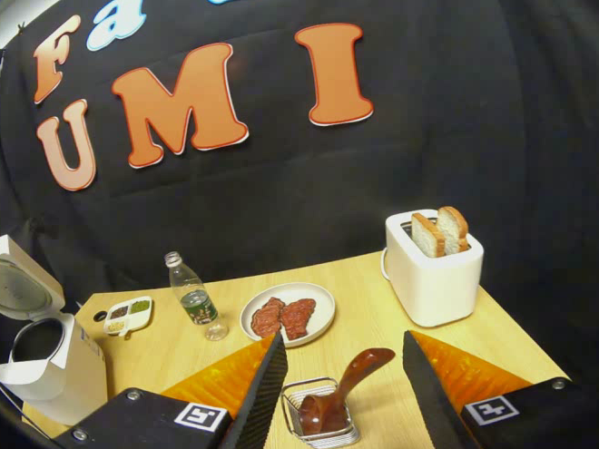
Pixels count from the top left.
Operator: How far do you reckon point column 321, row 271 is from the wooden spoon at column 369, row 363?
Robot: 49.9 centimetres
